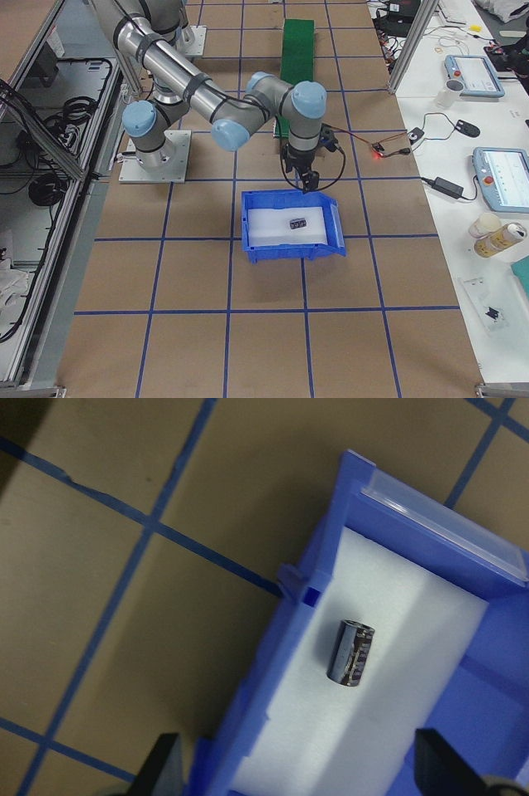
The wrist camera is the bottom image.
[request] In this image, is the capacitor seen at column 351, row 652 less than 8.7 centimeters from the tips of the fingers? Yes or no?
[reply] No.
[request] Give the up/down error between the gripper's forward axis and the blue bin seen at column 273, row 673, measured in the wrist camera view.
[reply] 0.2 centimeters up.
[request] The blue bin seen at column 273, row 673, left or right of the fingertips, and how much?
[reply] 0.8 centimeters left.
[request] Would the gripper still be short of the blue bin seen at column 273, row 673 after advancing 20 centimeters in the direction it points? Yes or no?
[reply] No.
